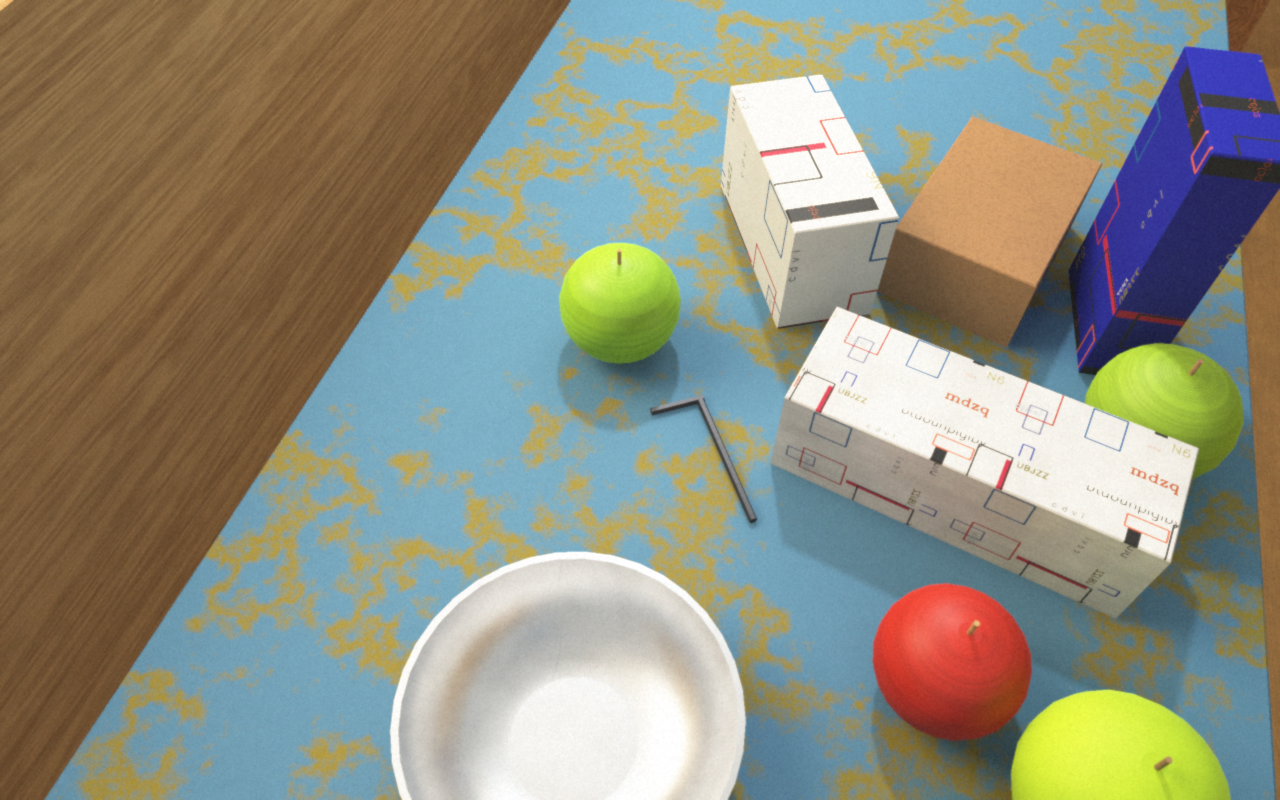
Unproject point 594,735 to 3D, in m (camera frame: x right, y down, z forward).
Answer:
(-0.021, 0.154, 0.443)

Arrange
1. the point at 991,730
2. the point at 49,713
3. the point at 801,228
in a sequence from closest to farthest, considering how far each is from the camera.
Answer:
the point at 991,730 → the point at 801,228 → the point at 49,713

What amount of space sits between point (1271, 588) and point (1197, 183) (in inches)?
48.23

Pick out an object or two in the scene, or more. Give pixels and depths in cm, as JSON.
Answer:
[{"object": "box", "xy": [805, 200], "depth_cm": 54.3}]

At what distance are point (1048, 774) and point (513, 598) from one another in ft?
0.79

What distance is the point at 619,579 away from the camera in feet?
1.50

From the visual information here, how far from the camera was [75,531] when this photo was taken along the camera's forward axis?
2.014ft

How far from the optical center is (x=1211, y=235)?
479mm

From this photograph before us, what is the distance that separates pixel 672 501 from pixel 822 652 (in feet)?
0.36

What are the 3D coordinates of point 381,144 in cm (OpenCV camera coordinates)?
(-23.0, -22.8, 86.0)

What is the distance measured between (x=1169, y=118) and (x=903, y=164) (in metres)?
0.21

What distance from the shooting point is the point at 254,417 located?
2.547 ft

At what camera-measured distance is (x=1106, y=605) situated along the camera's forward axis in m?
0.48

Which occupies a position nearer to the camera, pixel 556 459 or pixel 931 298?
pixel 556 459

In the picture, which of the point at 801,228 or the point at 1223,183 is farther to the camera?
the point at 801,228

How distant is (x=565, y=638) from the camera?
466 mm

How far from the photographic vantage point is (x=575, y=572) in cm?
45.9

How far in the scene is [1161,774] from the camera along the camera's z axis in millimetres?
366
